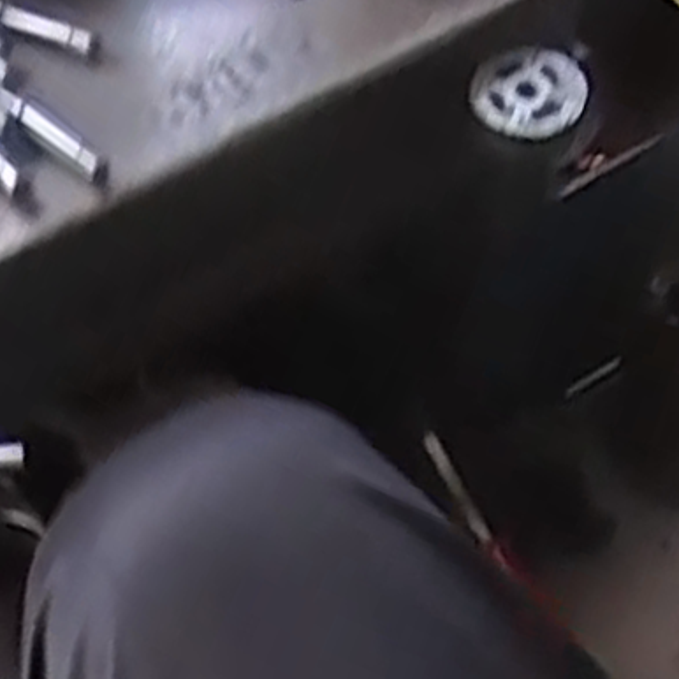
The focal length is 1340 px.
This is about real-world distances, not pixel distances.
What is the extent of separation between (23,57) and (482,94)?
8.25 inches

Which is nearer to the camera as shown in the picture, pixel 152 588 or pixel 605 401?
pixel 152 588

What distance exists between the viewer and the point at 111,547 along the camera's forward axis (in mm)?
406

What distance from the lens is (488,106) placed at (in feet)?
2.016

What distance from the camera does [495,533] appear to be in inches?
36.19

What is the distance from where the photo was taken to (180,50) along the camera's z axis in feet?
1.987

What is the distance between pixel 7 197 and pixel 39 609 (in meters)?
0.182

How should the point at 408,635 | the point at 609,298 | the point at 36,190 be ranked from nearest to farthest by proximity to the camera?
the point at 408,635 < the point at 36,190 < the point at 609,298

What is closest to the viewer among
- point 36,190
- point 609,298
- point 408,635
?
point 408,635

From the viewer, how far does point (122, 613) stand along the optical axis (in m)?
0.398

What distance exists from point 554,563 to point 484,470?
0.255ft

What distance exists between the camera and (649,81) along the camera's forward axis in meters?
0.776

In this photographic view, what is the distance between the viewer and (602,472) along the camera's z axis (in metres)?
0.967

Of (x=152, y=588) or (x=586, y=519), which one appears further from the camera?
(x=586, y=519)

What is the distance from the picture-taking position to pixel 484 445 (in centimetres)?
94.0

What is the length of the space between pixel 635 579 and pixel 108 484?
582 millimetres

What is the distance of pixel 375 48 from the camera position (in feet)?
1.959

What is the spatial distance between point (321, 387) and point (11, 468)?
212 millimetres

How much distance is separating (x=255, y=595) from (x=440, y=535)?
0.216 feet

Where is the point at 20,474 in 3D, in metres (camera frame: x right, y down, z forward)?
(-0.205, 0.086, 0.849)

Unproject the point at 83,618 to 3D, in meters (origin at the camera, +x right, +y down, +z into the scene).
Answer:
(-0.079, 0.086, 0.410)

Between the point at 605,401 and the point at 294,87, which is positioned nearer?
the point at 294,87

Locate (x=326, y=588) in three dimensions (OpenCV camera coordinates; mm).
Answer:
(-4, 73, 395)
